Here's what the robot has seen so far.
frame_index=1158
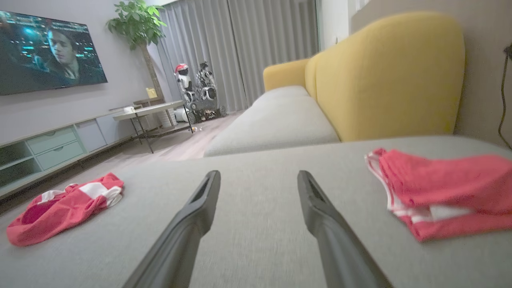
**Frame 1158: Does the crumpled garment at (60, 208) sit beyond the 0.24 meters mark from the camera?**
Yes.

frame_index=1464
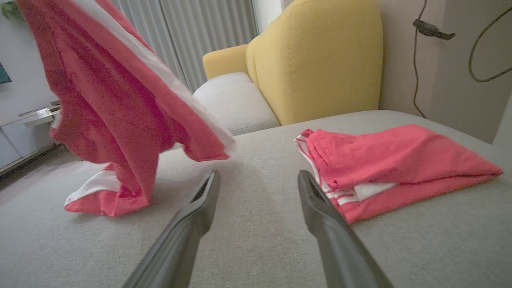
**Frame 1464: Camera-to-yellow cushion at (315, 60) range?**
~0.56 meters.

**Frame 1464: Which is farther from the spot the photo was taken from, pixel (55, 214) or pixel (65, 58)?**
Pixel (55, 214).

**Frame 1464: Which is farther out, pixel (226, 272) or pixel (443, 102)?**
Pixel (443, 102).

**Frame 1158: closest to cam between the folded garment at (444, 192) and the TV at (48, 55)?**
The folded garment.

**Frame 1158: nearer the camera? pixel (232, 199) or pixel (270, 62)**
Pixel (232, 199).

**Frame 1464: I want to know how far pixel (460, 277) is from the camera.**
~0.16 meters.

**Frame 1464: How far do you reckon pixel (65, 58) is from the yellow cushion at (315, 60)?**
~0.54 meters.

